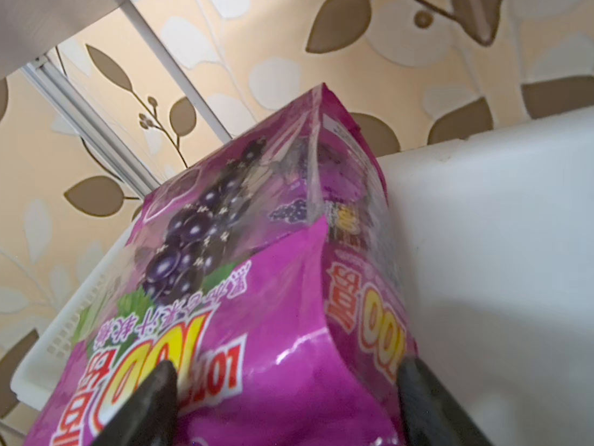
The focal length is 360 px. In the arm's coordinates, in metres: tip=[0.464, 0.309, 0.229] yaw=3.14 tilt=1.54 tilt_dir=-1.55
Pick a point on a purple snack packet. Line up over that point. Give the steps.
Purple snack packet: at (235, 278)
Going straight down, the gripper lands at: (285, 379)
Offset right in the picture: about -0.008 m
Offset up in the picture: about 0.024 m
Picture right, in the arm's axes = (cos(yaw), sin(yaw)) = (cos(3.14), sin(3.14)) = (-1.000, 0.002)
Picture up, in the arm's axes = (-sin(yaw), cos(yaw)) = (-0.002, -1.000)
Move = offset right * picture right + offset up * picture up = -0.008 * (-1.000, 0.002) + 0.024 * (-0.002, -1.000) = (0.008, -0.024) m
New position = tip + move = (0.464, 0.309) + (0.008, -0.024) = (0.472, 0.285) m
Length of the move = sqrt(0.008^2 + (-0.024)^2) = 0.025 m
Already lined up (within 0.02 m)? 0.025 >= 0.02, so no
